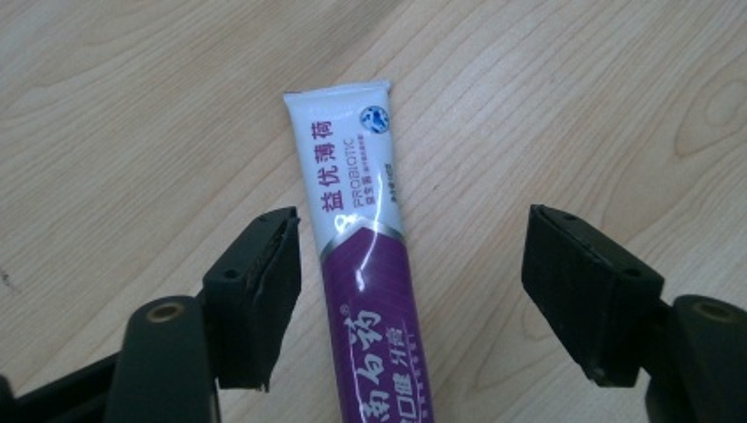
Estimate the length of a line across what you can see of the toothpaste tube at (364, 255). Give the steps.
True span: about 3.1 cm
Opposite edges: (322, 261), (406, 250)
Span in pixels = sqrt((406 - 322)^2 + (261 - 250)^2) = 85 px
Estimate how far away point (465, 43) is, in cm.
17.1
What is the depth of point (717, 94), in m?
0.161
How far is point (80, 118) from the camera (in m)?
0.175
